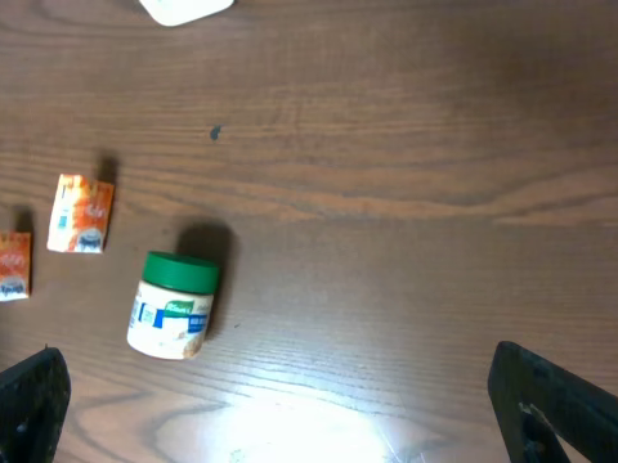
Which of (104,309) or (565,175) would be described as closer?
(565,175)

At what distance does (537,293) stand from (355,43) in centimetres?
26.6

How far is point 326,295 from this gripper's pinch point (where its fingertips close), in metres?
0.29

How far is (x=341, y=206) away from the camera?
382 mm

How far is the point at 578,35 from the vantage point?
35.4 cm

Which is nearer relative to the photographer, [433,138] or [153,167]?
[433,138]

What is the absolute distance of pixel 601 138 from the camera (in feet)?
1.14

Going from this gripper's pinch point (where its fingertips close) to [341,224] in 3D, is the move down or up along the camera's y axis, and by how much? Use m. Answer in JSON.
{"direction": "up", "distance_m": 0.041}

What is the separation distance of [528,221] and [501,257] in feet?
0.12

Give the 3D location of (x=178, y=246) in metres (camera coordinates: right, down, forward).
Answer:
(-0.132, 0.015, 0.410)

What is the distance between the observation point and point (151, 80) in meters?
0.43

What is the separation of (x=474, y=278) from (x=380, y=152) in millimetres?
133

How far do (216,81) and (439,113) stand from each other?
21.6 cm

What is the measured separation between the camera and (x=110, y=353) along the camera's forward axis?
1.369 feet

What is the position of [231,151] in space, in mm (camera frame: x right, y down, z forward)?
(-77, -79, 406)

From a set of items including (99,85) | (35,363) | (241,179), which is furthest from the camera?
(99,85)

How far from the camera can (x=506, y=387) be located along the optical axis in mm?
91

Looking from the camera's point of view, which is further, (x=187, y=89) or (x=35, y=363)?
(x=187, y=89)

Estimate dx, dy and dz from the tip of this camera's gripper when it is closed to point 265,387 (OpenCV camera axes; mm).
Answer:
(-32, 110, 289)

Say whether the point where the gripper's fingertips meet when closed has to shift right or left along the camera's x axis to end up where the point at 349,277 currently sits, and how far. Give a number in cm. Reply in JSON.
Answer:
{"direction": "right", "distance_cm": 4.4}

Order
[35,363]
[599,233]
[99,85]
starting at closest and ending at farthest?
[35,363]
[599,233]
[99,85]

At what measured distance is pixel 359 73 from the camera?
0.39 metres

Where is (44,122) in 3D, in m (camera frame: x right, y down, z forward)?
(-0.305, -0.126, 0.453)

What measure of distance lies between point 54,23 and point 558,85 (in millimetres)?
526

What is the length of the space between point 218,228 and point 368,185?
0.487ft

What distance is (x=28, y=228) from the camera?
448 mm

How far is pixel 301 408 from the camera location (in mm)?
376
